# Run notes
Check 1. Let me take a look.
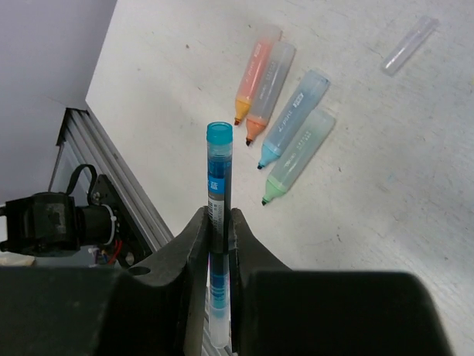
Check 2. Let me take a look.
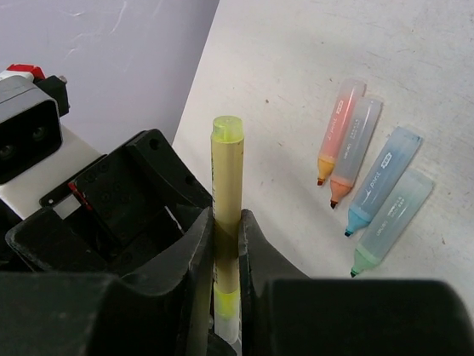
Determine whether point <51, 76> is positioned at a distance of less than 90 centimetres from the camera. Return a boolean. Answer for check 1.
True
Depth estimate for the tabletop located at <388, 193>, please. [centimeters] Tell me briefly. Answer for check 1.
Approximately 22.8 centimetres.
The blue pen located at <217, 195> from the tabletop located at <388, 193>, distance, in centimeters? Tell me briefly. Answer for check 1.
approx 16.2 centimetres
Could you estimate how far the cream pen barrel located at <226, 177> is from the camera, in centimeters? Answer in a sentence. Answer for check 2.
That's 11.9 centimetres.
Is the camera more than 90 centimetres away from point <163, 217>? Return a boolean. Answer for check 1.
False
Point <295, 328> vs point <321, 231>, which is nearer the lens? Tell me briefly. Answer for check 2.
Point <295, 328>, it seems.
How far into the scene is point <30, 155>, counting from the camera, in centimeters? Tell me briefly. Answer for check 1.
66.5 centimetres or so.
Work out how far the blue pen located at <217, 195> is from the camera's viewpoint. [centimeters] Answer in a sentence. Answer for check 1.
I'd say 12.2 centimetres.
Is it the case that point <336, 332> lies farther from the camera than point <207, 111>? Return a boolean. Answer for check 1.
False
